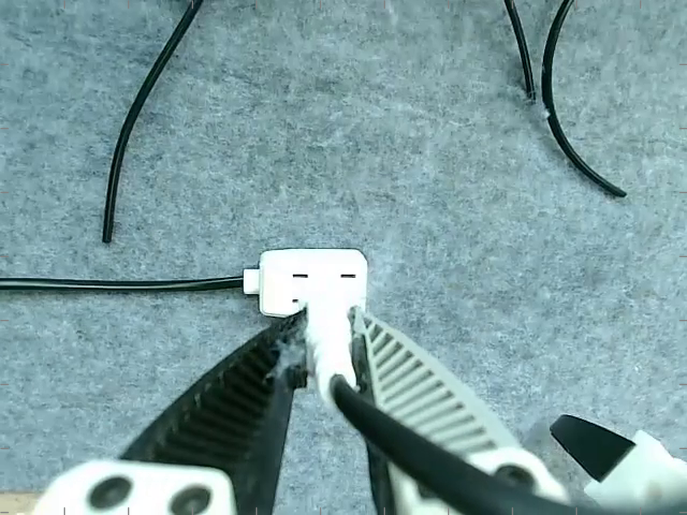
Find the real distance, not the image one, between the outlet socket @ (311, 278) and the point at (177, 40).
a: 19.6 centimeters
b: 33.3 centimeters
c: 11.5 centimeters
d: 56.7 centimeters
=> c
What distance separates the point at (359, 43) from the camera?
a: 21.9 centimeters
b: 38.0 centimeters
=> a
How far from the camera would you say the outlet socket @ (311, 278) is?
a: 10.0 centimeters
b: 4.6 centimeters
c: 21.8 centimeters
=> c
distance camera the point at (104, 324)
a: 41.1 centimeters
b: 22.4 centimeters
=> b
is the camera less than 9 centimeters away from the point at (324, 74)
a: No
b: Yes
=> a
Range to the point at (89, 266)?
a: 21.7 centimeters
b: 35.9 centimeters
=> a
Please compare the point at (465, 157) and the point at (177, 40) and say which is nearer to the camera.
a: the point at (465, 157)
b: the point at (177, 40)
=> b
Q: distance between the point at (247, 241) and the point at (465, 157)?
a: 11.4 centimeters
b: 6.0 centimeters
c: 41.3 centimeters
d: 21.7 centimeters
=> a
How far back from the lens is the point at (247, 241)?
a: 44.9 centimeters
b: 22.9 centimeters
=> b
